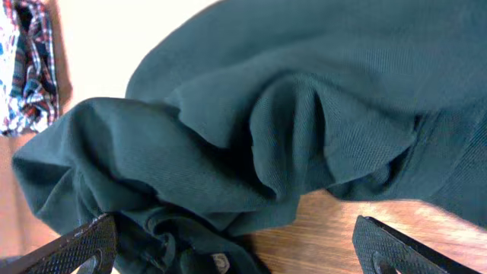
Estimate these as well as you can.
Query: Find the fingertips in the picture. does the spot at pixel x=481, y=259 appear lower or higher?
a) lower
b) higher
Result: a
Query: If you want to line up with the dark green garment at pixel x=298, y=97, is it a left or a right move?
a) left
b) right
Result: b
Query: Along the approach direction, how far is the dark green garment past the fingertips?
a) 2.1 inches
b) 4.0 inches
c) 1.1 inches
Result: a
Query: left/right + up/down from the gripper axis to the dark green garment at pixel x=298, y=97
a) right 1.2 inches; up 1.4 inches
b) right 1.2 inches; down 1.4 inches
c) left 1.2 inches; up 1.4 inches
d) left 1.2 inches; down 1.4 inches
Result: a
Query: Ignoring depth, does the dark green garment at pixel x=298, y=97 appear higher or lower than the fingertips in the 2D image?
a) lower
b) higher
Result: b
